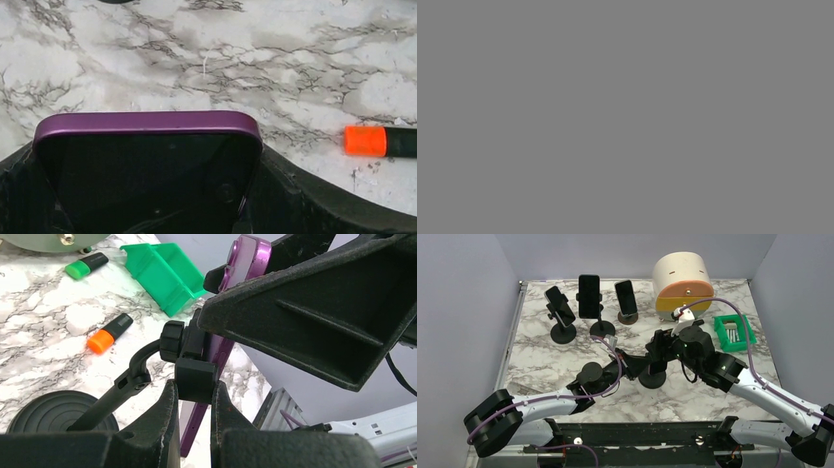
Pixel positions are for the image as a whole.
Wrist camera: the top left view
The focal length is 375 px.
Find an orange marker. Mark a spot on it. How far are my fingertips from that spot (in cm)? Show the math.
Where the fingertips would meet: at (151, 147), depth ≈ 14.9 cm
Orange marker: at (405, 142), depth ≈ 32.6 cm
Ahead = object depth - fingertip depth = 32.6 - 14.9 = 17.7 cm
Right of the fingertips ≈ 21.8 cm
Down from the fingertips ≈ 1.9 cm
Total distance = √(ahead² + right² + down²) = √(17.7² + 21.8² + 1.9²) = 28.1 cm
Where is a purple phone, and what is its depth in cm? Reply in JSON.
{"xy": [145, 183], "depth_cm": 12.6}
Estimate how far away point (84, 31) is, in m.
0.451
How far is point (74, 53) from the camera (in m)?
0.446
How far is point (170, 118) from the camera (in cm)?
10.8
